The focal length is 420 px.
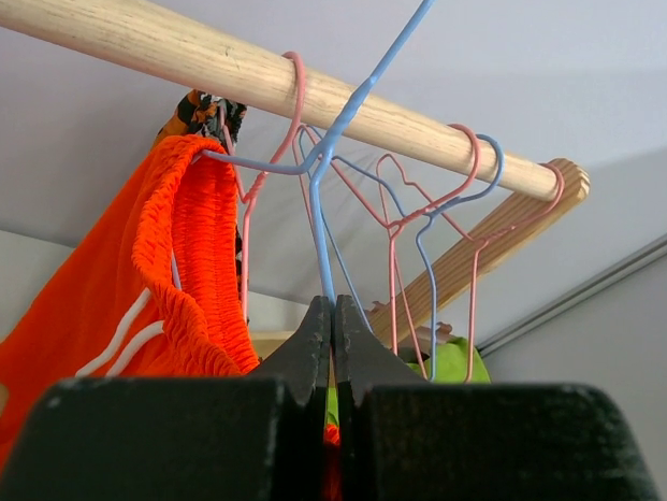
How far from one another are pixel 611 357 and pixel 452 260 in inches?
25.33

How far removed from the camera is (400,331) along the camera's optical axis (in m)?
0.524

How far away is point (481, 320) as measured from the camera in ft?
3.388

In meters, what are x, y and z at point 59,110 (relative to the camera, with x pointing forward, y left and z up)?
(0.500, 0.329, 0.168)

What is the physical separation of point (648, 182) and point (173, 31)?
2.601ft

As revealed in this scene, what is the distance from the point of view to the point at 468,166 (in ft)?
0.986

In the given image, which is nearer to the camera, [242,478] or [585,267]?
[242,478]

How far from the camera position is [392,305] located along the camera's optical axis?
1.692 feet

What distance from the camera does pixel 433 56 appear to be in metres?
0.483

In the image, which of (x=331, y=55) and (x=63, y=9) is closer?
(x=63, y=9)

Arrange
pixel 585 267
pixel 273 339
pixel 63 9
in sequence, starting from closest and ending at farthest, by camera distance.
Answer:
pixel 63 9, pixel 273 339, pixel 585 267

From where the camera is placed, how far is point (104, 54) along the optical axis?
165mm

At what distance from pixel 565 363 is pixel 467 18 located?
0.805 meters

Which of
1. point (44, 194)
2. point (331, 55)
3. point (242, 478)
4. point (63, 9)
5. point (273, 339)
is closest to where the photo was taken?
point (242, 478)

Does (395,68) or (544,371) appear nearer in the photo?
(395,68)

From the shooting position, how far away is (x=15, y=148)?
21.12 inches

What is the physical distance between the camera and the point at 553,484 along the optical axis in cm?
2.9

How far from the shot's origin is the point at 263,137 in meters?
0.550

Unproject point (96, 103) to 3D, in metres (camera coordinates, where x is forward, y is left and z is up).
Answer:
(0.496, 0.283, 0.174)

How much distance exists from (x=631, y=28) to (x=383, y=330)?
460 millimetres

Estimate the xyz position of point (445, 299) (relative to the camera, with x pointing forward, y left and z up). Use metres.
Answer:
(0.470, -0.124, -0.055)

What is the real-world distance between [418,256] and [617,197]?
356mm
